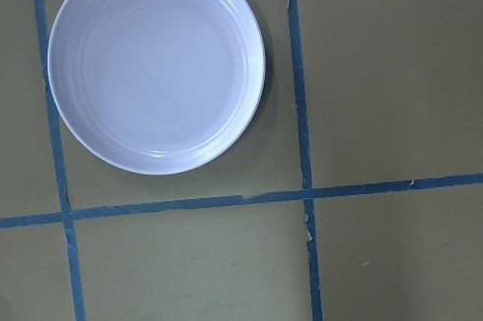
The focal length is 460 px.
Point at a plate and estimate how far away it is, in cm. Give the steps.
Pixel: (157, 61)
Opposite edges: (49, 73), (264, 73)
Span in pixels = 264 - 49 = 215 px
Real span ≈ 20.0 cm
Depth = focal length · real span / span in pixels = 460 · 20.0 / 215 = 42.8 cm
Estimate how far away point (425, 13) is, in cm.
43.3
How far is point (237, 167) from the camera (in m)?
0.45
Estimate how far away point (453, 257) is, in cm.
45.5
